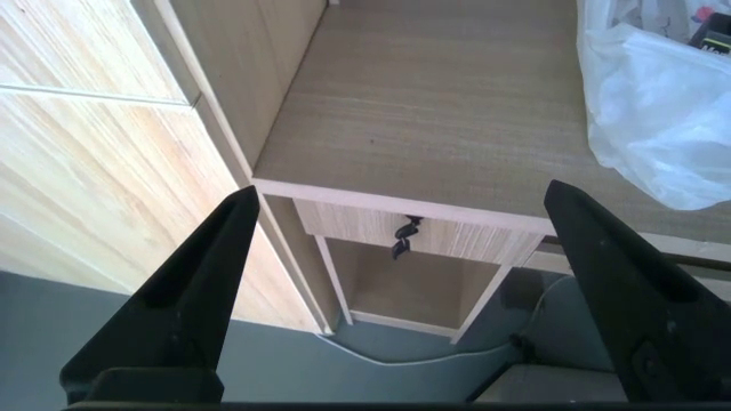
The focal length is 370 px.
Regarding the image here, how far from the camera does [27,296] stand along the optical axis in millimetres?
1092

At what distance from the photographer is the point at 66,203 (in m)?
0.489

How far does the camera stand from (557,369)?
3.026ft

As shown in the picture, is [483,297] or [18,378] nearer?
[483,297]

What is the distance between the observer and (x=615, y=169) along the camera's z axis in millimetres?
386

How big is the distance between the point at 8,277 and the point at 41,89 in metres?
1.157

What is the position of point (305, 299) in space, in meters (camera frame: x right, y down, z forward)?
(-0.114, 0.166, 0.709)

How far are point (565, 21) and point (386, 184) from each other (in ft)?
1.262

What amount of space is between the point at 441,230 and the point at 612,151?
19.1 cm

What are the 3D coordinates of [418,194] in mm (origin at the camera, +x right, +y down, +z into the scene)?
(54, -18, 377)

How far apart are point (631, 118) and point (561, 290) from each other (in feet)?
2.708

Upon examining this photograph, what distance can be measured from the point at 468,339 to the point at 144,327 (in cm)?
100.9

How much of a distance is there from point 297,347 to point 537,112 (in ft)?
2.710

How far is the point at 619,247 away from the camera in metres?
0.094

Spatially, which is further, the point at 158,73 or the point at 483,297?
the point at 483,297

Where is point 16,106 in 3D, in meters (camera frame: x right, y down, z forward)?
(-0.315, -0.096, 0.331)

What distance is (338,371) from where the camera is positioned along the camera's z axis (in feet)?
3.127

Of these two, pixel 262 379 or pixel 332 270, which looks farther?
pixel 262 379

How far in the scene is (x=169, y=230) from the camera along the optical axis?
511 mm

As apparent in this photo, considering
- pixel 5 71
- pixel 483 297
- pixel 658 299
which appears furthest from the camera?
pixel 483 297

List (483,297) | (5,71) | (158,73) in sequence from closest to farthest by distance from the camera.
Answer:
1. (158,73)
2. (5,71)
3. (483,297)

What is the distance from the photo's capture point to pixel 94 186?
1.433 feet

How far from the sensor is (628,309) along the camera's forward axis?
0.089 meters
